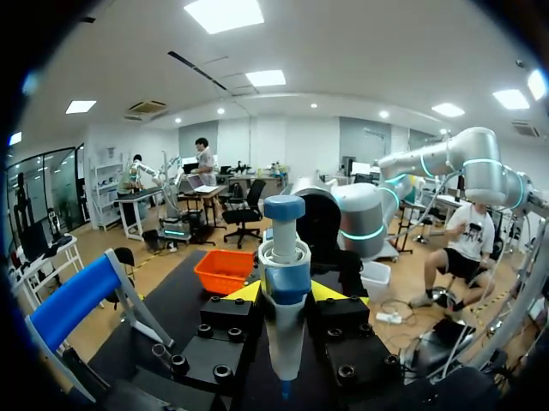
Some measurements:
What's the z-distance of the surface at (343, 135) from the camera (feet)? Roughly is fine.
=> 16ft.
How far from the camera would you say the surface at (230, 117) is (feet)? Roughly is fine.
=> 16ft.
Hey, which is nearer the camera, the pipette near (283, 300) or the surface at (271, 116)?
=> The pipette near (283, 300).
